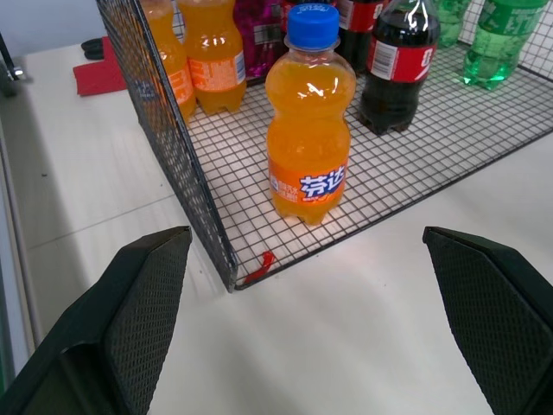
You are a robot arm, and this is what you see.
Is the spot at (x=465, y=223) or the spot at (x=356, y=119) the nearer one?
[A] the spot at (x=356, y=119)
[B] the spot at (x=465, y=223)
B
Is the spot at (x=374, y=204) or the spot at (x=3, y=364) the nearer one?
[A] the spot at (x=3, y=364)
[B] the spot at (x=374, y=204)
A
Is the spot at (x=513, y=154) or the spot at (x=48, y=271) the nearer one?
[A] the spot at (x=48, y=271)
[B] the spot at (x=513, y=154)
A
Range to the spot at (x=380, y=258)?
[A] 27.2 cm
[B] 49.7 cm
A
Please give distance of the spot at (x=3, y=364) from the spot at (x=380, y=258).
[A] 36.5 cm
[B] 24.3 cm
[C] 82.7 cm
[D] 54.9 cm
B
